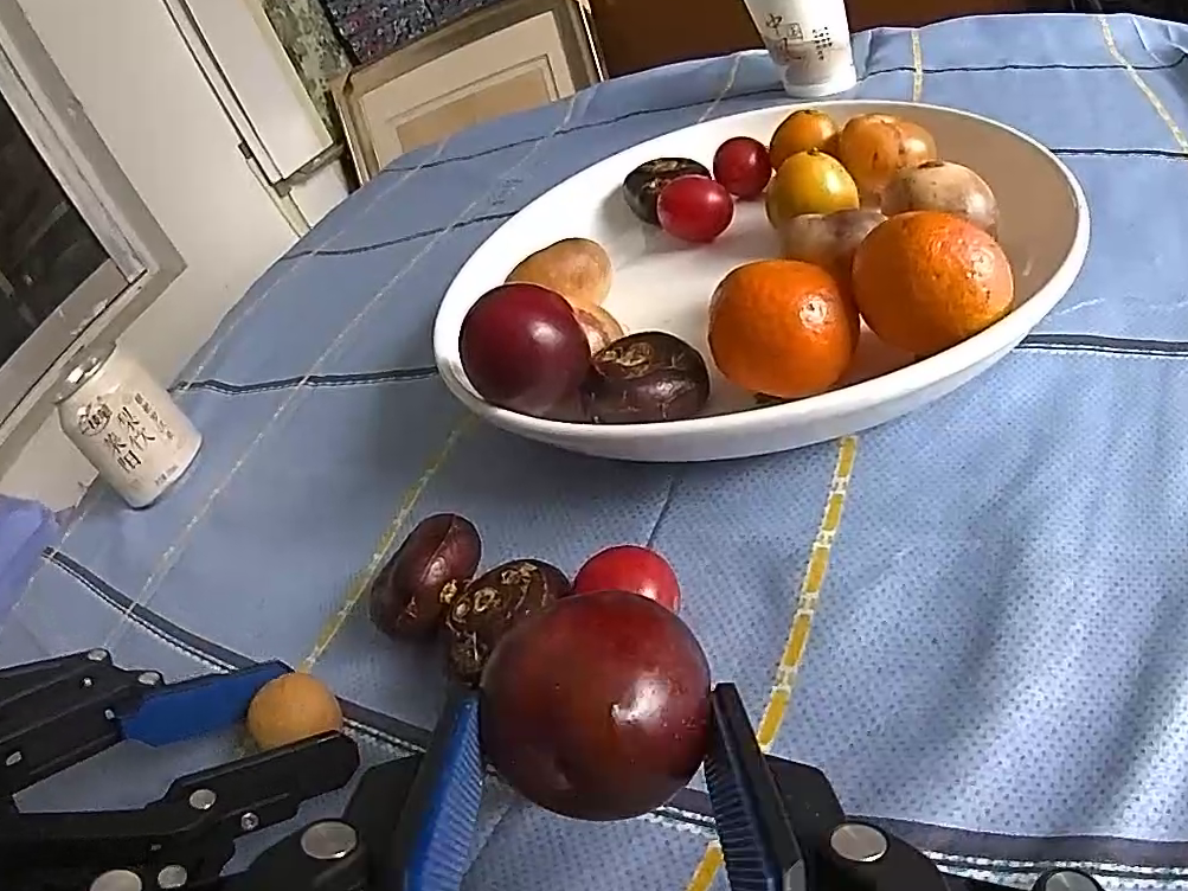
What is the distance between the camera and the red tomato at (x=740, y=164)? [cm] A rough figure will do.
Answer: It's about 31 cm away.
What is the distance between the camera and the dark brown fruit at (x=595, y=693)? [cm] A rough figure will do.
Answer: It's about 11 cm away.
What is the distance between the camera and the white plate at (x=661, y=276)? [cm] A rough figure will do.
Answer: It's about 31 cm away.
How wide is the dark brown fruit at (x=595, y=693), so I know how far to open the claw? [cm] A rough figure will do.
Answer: Roughly 4 cm.
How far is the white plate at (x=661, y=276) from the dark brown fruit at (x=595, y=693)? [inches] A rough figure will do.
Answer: That's roughly 9 in.
